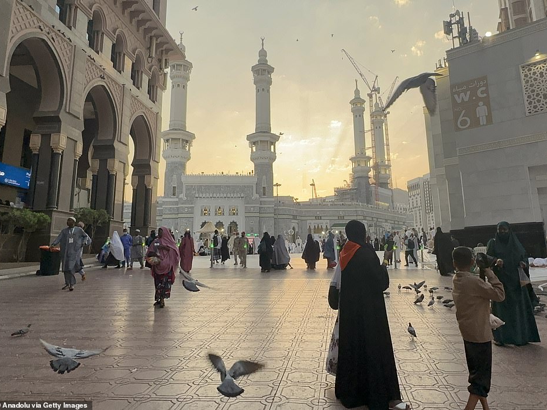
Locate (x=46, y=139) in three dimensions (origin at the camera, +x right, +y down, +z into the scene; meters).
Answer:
(-7.08, -2.05, 9.81)

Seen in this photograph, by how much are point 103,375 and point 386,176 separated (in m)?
73.5

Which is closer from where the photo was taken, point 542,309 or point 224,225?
point 542,309

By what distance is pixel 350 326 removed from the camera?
1.91 m

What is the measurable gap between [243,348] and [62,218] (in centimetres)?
940

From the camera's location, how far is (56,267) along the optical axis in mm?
8514

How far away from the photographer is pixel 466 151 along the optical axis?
1043 cm

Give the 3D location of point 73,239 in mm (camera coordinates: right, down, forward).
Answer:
(-3913, 671, 6171)

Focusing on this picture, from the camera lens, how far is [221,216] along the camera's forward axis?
125 ft

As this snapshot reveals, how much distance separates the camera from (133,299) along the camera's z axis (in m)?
5.19

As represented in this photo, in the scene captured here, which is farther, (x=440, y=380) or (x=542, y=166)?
(x=542, y=166)

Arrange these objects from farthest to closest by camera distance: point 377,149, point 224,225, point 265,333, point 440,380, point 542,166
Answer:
1. point 377,149
2. point 224,225
3. point 542,166
4. point 265,333
5. point 440,380

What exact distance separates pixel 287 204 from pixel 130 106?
102ft

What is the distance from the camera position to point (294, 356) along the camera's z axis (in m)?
2.55

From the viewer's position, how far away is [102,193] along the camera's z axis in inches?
503

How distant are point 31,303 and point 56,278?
3.53 m

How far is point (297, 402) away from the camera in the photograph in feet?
5.91

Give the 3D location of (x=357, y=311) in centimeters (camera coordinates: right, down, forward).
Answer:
(51, 64, 190)

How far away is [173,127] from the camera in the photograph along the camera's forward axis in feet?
133

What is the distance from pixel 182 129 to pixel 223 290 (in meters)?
38.1

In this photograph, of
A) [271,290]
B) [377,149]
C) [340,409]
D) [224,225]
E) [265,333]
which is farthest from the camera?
[377,149]

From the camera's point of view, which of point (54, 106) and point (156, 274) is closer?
point (156, 274)

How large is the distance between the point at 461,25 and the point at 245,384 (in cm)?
1620
